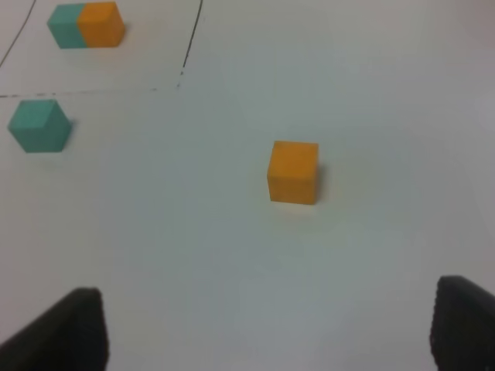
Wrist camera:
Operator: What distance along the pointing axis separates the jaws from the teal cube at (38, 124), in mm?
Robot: Approximately 366 mm.
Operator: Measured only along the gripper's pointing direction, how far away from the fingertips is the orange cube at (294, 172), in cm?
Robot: Approximately 26.7 cm.
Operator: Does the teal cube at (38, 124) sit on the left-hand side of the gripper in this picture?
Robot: Yes.
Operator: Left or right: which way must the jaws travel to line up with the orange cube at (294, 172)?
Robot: Right.
